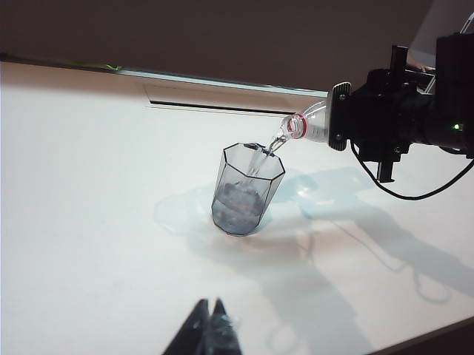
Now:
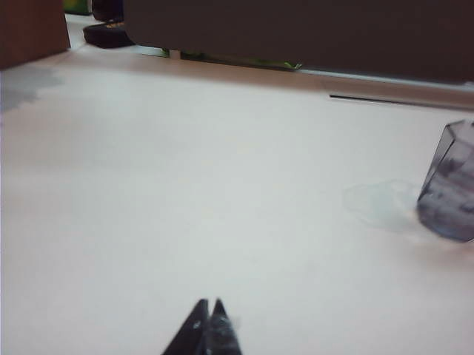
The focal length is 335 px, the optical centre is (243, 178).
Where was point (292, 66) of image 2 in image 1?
[113, 68]
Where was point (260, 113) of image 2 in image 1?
[74, 126]
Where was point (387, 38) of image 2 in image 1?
[199, 47]
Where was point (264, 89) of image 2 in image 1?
[79, 95]
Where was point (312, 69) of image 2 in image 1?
[134, 71]
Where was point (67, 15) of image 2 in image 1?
out of view
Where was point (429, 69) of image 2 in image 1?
[237, 74]
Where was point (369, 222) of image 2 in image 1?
[174, 231]
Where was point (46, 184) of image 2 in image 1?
out of view
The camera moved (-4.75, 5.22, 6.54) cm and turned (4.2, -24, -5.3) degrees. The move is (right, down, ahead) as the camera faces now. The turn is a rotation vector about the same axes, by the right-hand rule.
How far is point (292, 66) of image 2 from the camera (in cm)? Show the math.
In image 1: (113, 68)
Lens distortion: small
Without the rotation = (113, 68) rotated by (-4.2, 24, 5.3) degrees = (269, 96)
Disparity in y = 96 - 66 = 30 px
Pixels from centre = 96 - 178 = -82 px
Depth = (focal length * move down - pixels from centre * move ahead) / disparity = (335 * 5.22 - (-82) * 6.54) / 30 = (1748.7 - (-536.28)) / 30 = 2284.98 / 30 = 76.2 cm
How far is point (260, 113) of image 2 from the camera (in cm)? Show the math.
In image 1: (74, 126)
Lens distortion: small
Without the rotation = (74, 126) rotated by (-4.2, 24, 5.3) degrees = (231, 148)
Disparity in y = 148 - 113 = 35 px
Pixels from centre = 148 - 178 = -30 px
Depth = (focal length * move down - pixels from centre * move ahead) / disparity = (335 * 5.22 - (-30) * 6.54) / 35 = (1748.7 - (-196.2)) / 35 = 1944.9 / 35 = 55.6 cm
